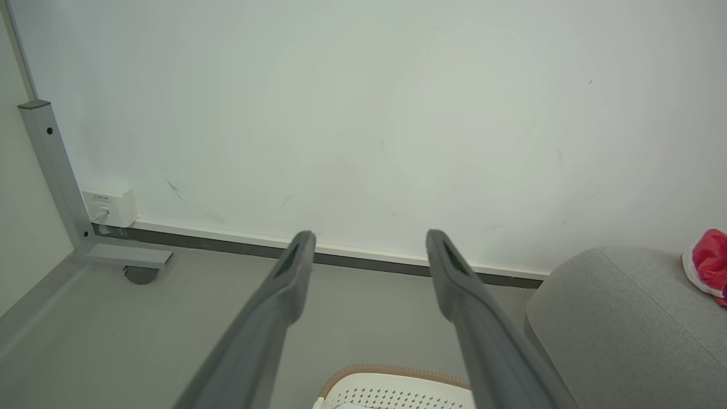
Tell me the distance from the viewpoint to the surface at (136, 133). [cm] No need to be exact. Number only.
59
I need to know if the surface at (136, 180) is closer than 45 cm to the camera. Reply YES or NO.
NO
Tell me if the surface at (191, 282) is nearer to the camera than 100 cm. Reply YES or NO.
YES
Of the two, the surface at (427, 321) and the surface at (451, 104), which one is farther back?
surface at (427, 321)
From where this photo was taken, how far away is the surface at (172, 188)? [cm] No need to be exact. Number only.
66
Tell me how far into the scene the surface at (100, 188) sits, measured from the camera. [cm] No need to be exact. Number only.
62
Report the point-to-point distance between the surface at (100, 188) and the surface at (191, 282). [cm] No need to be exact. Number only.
30
